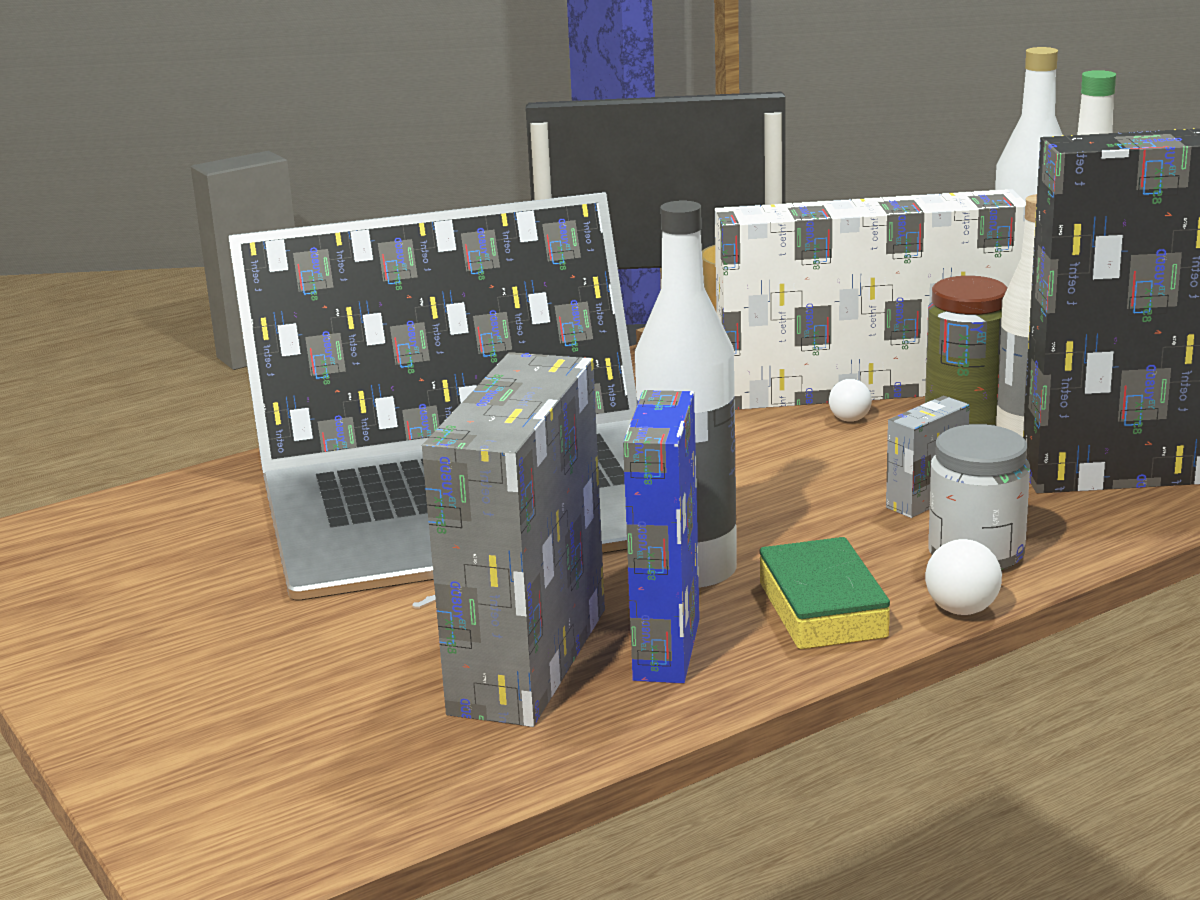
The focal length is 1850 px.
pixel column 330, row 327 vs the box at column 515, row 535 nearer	box at column 515, row 535
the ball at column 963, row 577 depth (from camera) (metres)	1.37
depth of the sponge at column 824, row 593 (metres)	1.38
